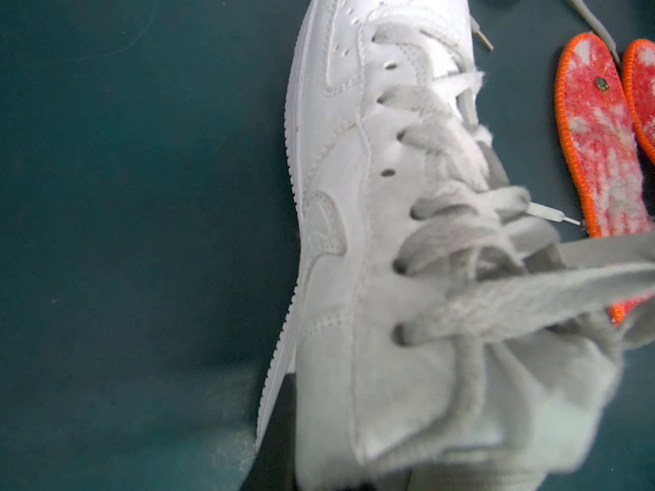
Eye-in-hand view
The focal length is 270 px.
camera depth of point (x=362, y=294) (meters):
0.067
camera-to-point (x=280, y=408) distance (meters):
0.078
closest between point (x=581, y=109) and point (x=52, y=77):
point (x=52, y=77)
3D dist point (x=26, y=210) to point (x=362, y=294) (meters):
0.170
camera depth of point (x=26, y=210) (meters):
0.125
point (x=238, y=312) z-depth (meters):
0.151
